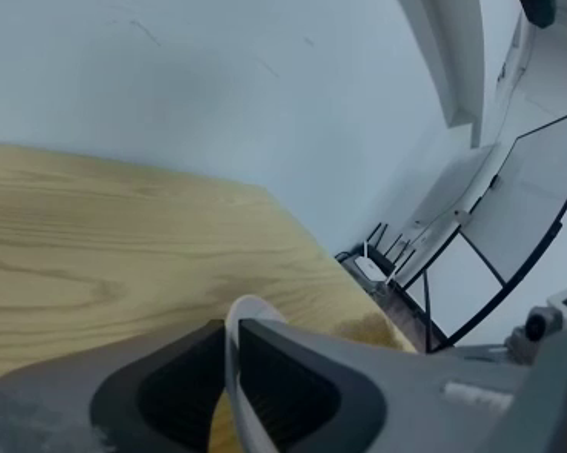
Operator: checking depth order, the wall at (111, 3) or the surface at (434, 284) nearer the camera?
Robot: wall at (111, 3)
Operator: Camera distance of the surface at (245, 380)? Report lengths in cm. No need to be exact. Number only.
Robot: 8
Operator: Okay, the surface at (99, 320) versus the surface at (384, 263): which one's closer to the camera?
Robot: surface at (99, 320)
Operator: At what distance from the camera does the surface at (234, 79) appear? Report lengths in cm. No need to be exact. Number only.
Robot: 34
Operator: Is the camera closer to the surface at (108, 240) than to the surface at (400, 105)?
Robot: yes
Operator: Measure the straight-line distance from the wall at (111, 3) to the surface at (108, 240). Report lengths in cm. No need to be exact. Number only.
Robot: 29
